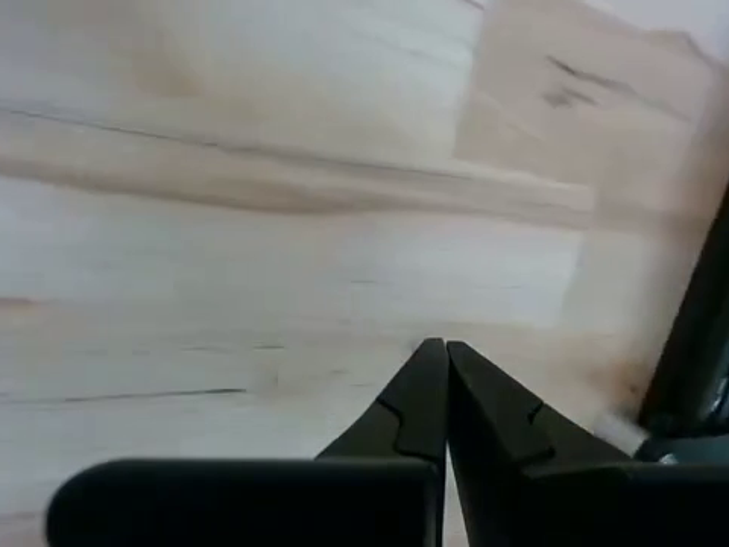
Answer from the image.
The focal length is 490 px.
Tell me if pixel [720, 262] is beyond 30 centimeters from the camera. No
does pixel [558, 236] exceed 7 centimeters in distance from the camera Yes
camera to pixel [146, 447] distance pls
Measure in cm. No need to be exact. 12
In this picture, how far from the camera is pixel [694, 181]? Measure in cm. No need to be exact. 16
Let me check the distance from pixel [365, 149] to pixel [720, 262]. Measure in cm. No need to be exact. 13
